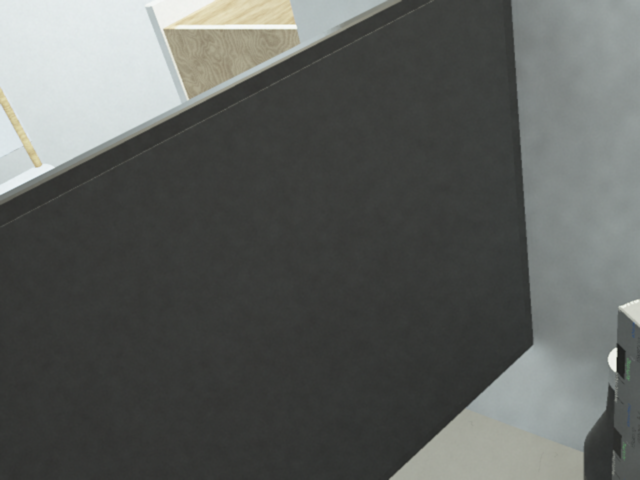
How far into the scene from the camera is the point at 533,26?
408 mm

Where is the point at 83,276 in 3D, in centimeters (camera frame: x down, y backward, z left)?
(1.6, -28.6, 10.3)

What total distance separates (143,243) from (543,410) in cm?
46.4

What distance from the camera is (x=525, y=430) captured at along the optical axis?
25.82 inches

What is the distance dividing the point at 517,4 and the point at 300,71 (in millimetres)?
169

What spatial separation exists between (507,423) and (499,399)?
0.113 feet

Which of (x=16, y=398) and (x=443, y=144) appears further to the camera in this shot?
(x=443, y=144)

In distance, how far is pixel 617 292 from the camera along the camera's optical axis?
49.0 centimetres

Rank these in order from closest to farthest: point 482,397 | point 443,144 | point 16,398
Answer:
point 16,398 < point 443,144 < point 482,397

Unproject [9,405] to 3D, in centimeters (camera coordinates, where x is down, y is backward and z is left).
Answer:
(7.2, -28.4, 13.5)

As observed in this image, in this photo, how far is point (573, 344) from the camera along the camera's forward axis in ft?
1.797

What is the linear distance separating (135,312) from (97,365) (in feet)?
0.097

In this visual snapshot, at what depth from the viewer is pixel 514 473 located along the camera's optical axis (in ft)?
2.040

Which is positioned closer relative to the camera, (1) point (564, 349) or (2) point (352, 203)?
(2) point (352, 203)

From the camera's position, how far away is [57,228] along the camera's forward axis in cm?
27.1

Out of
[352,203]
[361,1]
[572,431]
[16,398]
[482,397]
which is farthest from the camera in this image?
[482,397]

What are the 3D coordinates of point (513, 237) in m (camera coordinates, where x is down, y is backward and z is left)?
(-0.002, -0.491, -0.145)

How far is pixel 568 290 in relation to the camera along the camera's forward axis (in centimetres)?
51.7

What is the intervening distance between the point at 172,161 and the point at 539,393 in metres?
0.453

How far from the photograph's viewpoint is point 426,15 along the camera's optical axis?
1.186 ft

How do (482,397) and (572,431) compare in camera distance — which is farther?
(482,397)

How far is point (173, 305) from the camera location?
0.320 m

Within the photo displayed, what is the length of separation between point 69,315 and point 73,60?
2828mm
